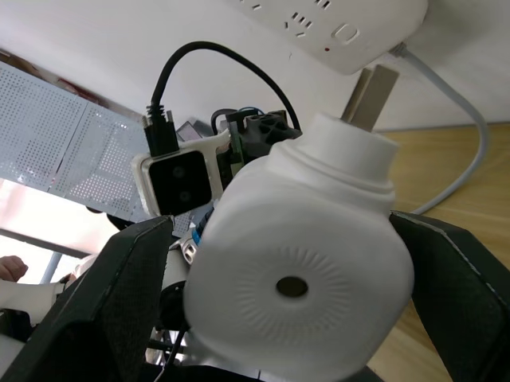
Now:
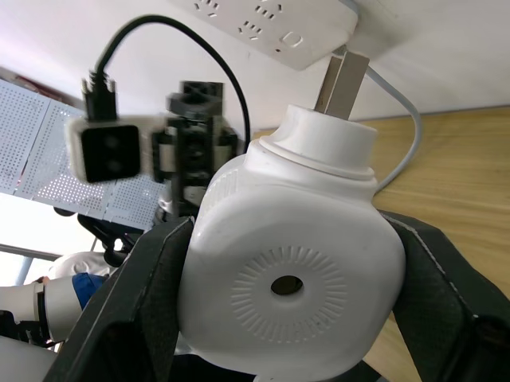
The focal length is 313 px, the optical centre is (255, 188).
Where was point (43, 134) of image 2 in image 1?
[79, 135]
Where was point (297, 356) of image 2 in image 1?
moved
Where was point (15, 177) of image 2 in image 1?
[50, 174]
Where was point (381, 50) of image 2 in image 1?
[450, 47]
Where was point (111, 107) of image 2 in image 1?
moved
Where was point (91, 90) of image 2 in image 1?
moved
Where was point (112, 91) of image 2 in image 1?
moved
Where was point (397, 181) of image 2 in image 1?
[452, 198]
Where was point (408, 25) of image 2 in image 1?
[493, 14]
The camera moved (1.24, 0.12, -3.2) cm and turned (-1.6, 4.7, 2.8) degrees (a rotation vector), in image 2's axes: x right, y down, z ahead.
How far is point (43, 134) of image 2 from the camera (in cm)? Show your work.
Match in image 1: (79, 135)
Lens distortion: small
Corrected for the turn = (79, 135) rotated by (1.6, -4.7, -2.8) degrees = (40, 133)
Parallax in x = 40 - 43 = -3 px, too small to triangulate
Estimated depth ~ 123.8 cm
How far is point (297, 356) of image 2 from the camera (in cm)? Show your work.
Match in image 1: it moved, so can't triangulate
Estimated depth ~ 8.8 cm
